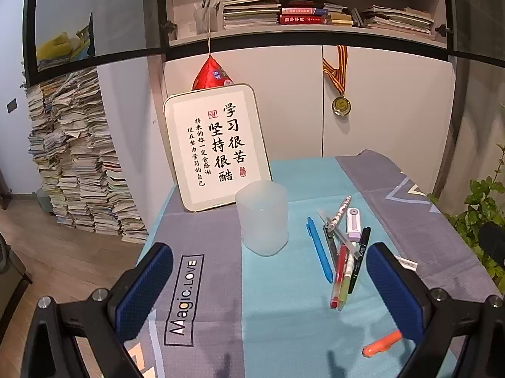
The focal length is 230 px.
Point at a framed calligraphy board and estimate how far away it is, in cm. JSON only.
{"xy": [216, 144], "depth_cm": 45.6}
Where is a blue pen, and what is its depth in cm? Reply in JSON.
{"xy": [318, 249], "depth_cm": 34.9}
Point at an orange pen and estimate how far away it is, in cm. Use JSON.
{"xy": [381, 343], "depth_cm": 19.8}
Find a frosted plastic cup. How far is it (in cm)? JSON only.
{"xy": [262, 218], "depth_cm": 31.1}
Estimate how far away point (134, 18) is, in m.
0.50
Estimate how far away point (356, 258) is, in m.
0.32
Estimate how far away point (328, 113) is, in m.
0.73
